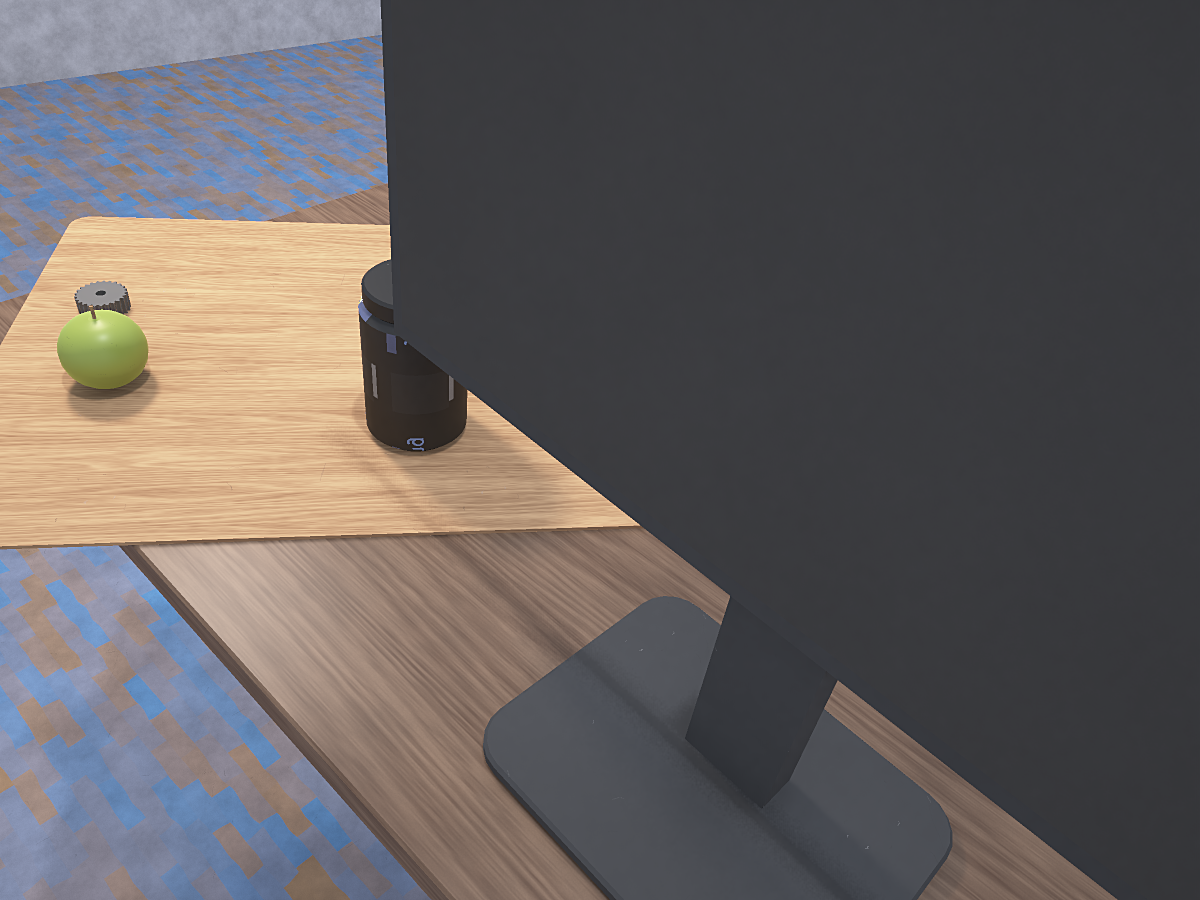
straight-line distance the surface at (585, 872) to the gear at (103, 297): 0.599 m.
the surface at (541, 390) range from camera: 0.454 m.
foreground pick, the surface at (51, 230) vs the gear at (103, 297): The gear at (103, 297).
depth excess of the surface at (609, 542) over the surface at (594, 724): 0.120 m.
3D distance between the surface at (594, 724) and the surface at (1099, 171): 0.380 m.
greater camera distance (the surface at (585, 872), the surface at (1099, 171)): The surface at (585, 872).
